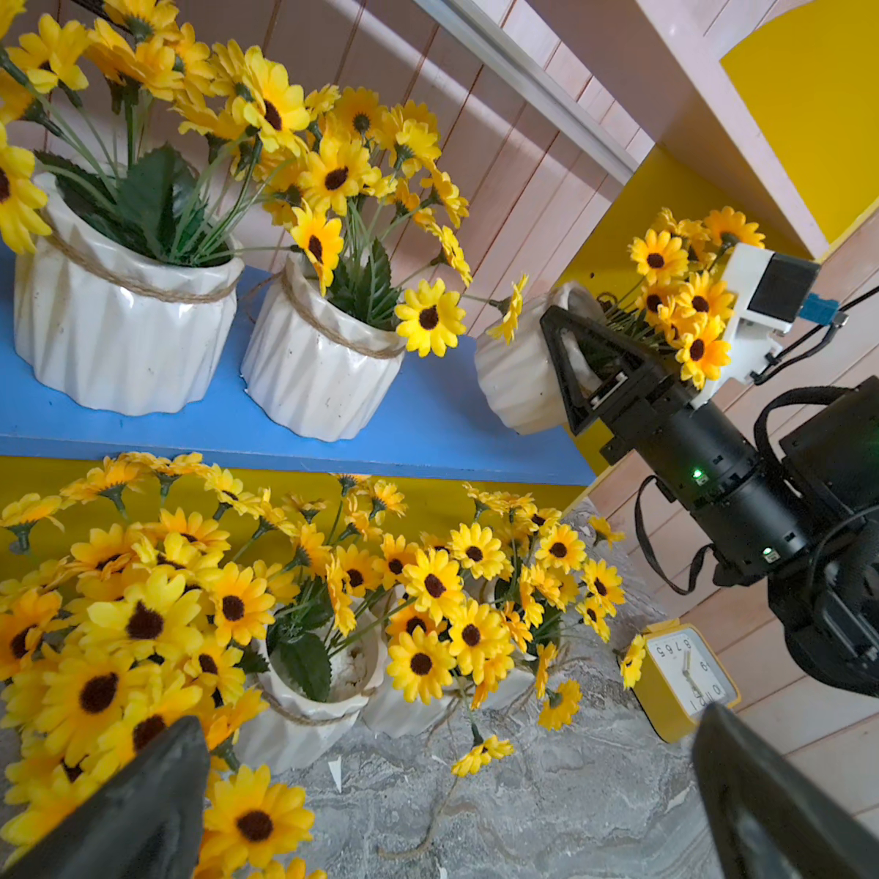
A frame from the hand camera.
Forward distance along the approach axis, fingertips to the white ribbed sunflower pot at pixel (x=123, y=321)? 152 millimetres or so.
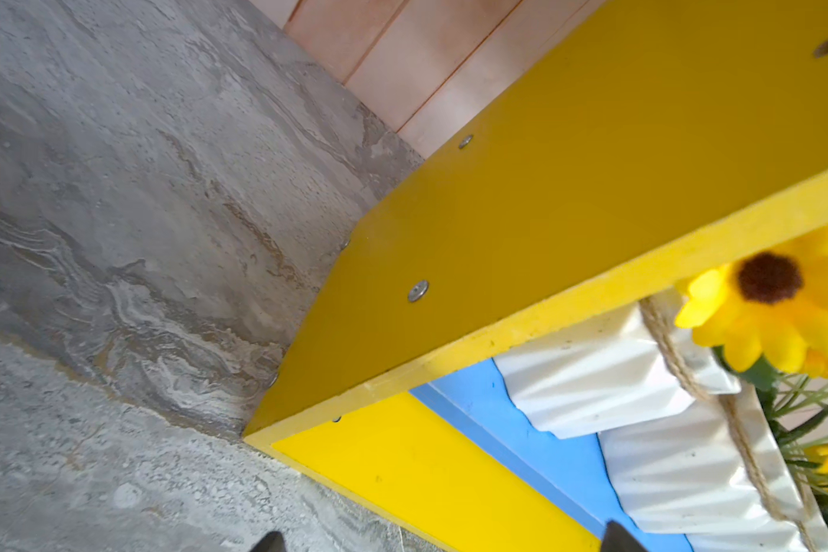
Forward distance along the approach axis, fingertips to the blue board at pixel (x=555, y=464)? 102 millimetres or so.
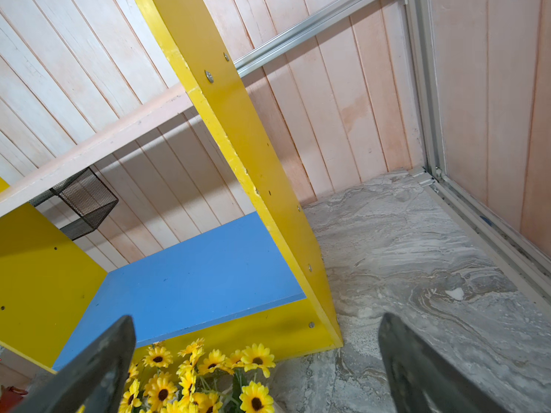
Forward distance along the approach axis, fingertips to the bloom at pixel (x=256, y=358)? 112 millimetres or so.
